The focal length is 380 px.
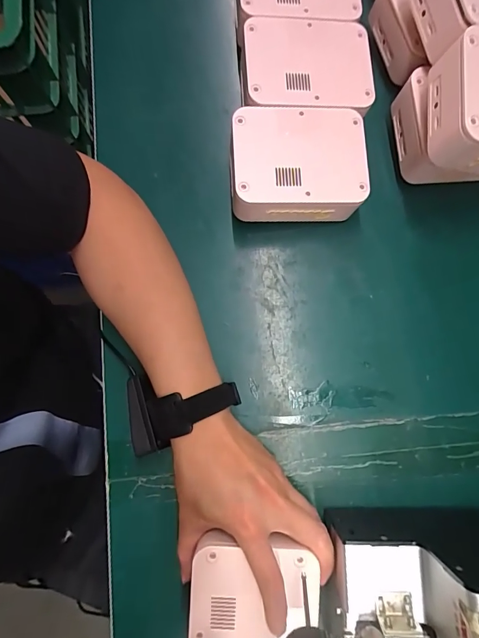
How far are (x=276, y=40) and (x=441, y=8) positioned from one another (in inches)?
6.03

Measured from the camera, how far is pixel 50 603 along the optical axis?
1.138m

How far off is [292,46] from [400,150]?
15.8 centimetres

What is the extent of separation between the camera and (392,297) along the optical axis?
385 mm

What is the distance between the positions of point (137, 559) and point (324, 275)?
12.95 inches

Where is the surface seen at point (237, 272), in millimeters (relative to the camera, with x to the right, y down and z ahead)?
(-2, -49, 398)

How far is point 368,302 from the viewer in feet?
1.266

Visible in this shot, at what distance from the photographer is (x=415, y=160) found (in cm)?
37.1

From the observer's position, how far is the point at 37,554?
1.471 ft

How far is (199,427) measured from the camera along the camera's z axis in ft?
1.005

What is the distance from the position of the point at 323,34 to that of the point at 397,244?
0.753 feet

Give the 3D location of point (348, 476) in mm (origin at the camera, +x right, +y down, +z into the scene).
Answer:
(102, 148, 357)

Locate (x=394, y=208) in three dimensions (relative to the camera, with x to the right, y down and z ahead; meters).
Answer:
(0.164, -0.117, 0.402)

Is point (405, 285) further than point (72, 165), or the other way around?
point (405, 285)

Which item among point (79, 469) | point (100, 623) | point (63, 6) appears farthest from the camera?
point (100, 623)

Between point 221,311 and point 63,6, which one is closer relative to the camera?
point 221,311

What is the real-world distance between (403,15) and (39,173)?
37.5 centimetres

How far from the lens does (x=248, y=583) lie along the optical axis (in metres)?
0.289

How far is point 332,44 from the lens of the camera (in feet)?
1.307

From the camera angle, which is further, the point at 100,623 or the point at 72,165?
the point at 100,623

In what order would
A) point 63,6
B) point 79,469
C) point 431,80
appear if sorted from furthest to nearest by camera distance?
point 63,6
point 79,469
point 431,80

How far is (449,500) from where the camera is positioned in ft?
1.137

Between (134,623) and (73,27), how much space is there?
84.1cm
